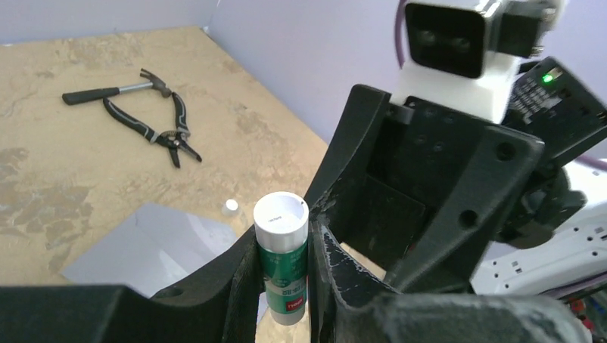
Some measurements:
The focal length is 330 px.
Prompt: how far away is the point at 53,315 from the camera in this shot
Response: 3.1 centimeters

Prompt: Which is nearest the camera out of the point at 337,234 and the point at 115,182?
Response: The point at 337,234

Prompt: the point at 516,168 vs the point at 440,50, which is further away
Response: The point at 440,50

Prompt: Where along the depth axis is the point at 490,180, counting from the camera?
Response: 13.6 centimeters

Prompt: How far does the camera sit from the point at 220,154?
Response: 58.4 centimeters

